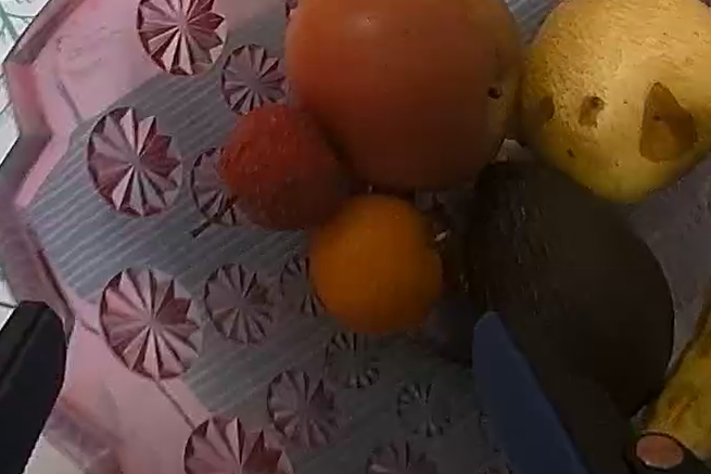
From the camera's view, is it untrue that the red apple is not to the left of the red lychee? No.
Which of the small orange at (371, 263) or the red apple has the larger y coordinate if y increases downward in the image? The small orange.
The arm sets a ruler down so it separates the dark avocado from the red apple. Which side of the ruler is the red apple on in the image, left or right? Left.
Were the photo printed and hung upside down on a wall, which of the small orange at (371, 263) or the red apple would be seen nearer the ceiling? The small orange.
Of the small orange at (371, 263) or the dark avocado, which one would someone be wrong to call the one on the left in this photo? The dark avocado.
If the photo is flipped horizontally, on which side of the small orange at (371, 263) would the yellow pear appear: left or right? Left.
